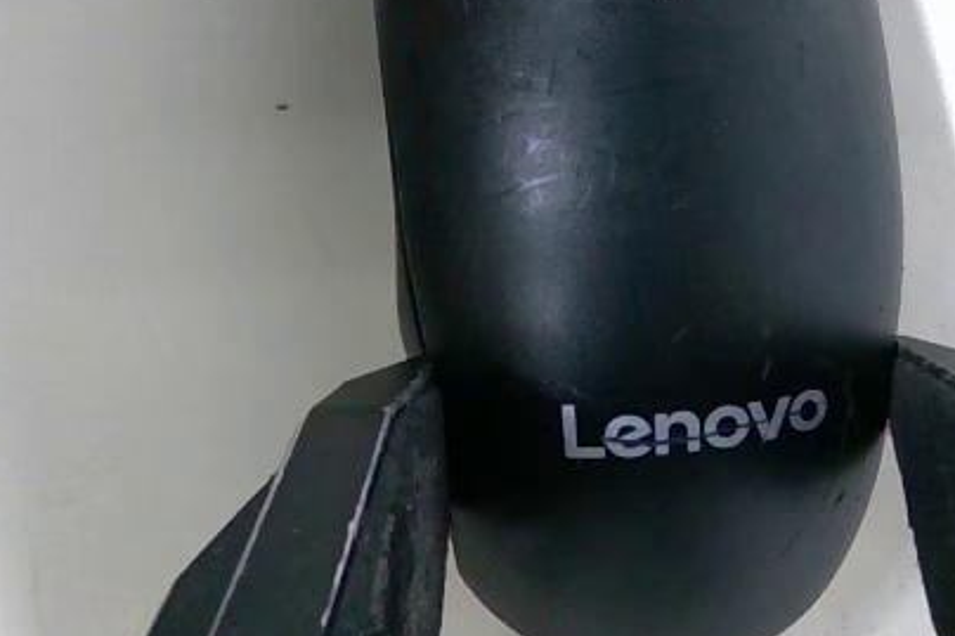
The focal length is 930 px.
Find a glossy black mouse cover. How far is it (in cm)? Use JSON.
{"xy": [637, 93], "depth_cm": 8.8}
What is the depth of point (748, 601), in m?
0.090
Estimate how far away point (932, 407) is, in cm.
8.6
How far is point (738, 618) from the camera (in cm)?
9.0
